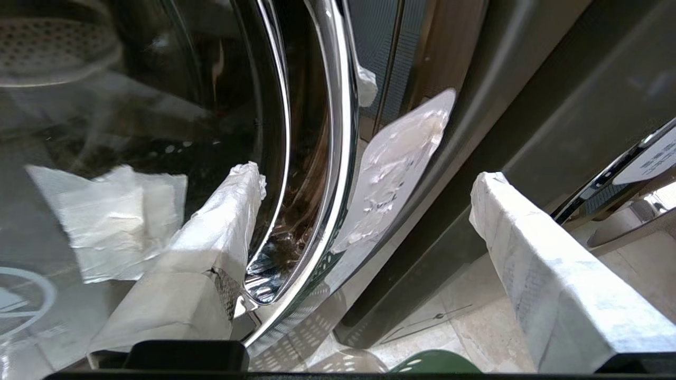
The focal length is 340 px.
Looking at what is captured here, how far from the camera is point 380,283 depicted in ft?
1.386

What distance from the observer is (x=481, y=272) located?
0.491 m

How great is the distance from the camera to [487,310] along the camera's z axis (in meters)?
0.827
